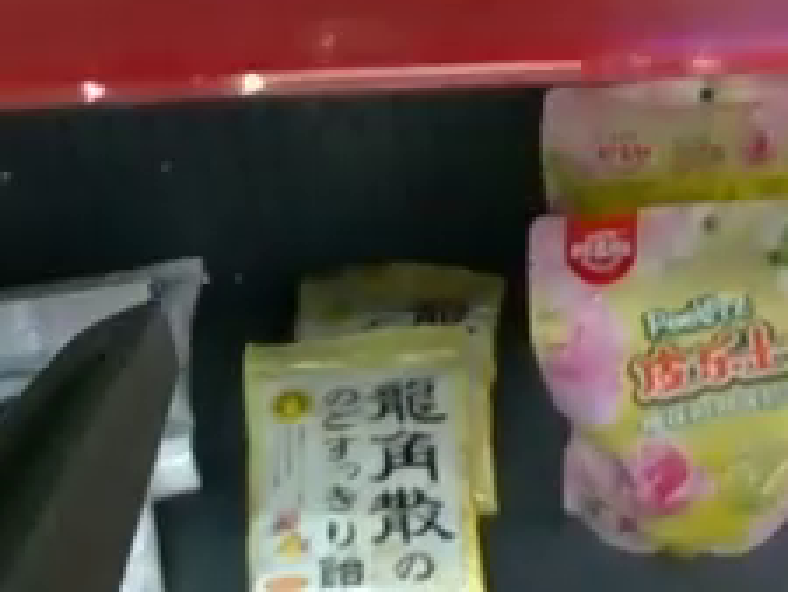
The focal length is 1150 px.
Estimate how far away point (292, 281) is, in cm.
75.8
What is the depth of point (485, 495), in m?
0.649
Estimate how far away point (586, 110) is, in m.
0.581
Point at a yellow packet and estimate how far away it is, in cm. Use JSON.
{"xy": [358, 401], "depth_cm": 65.9}
